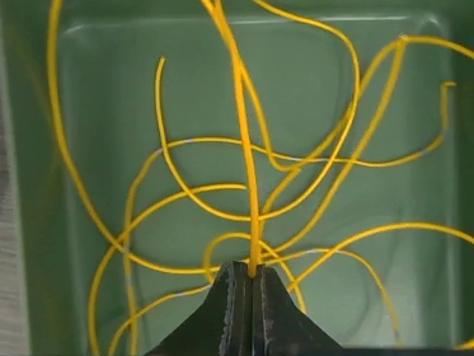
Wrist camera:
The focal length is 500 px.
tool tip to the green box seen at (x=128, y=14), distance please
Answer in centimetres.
approximately 13.1 centimetres

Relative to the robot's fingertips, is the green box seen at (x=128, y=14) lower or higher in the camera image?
higher

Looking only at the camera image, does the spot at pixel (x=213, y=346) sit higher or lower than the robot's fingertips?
lower

